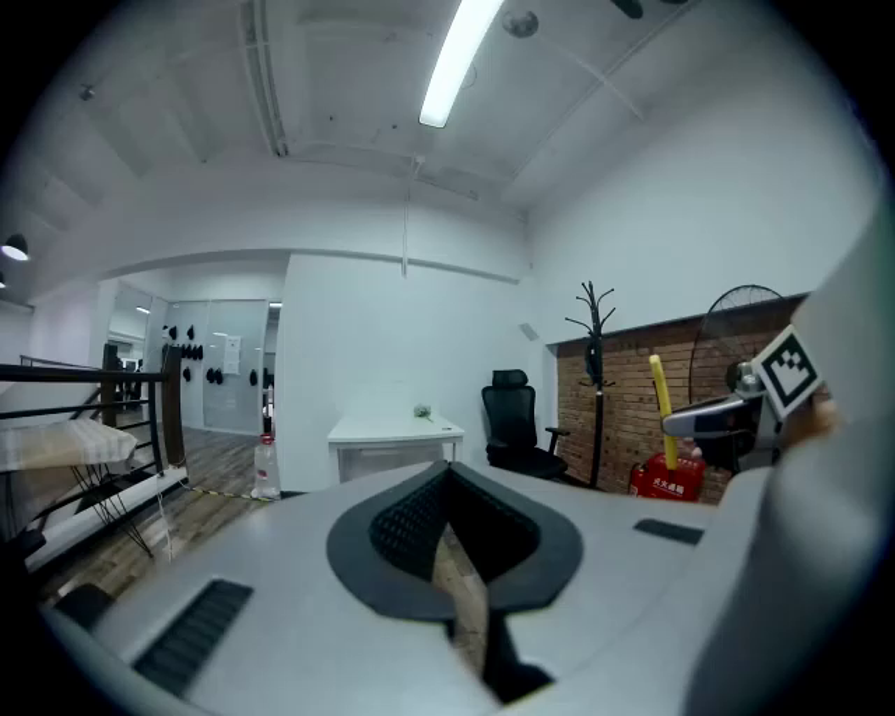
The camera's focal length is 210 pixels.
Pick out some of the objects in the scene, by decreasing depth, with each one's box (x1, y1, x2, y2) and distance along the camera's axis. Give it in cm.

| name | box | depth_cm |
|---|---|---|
| black office chair | [482, 369, 571, 480] | 185.5 |
| clear plastic bottle | [252, 434, 281, 499] | 136.2 |
| black coat rack | [565, 281, 615, 488] | 128.5 |

